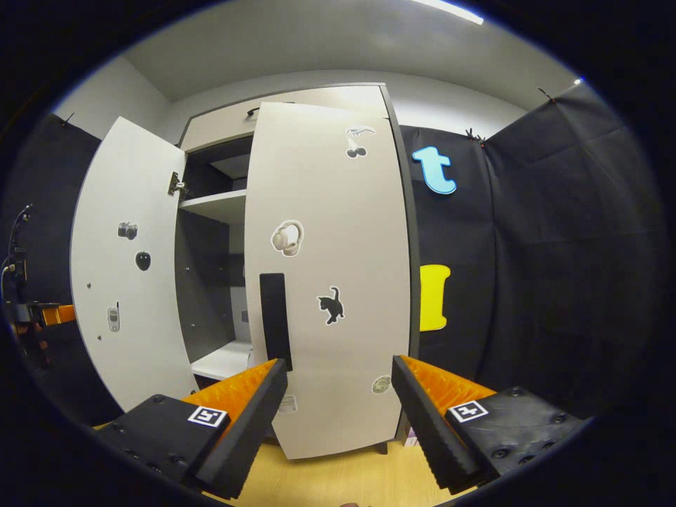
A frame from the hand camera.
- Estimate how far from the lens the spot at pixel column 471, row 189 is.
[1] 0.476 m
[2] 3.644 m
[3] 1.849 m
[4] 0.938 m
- 4
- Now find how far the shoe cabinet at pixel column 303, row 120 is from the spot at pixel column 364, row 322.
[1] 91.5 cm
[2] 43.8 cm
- 2
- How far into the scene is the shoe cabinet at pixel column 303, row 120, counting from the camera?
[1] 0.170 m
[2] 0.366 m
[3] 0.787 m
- 2
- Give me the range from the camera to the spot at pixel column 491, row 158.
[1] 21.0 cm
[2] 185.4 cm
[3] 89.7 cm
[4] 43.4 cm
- 3
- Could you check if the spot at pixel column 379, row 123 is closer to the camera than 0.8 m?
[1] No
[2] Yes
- 2
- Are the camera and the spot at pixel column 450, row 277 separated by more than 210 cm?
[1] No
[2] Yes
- 1
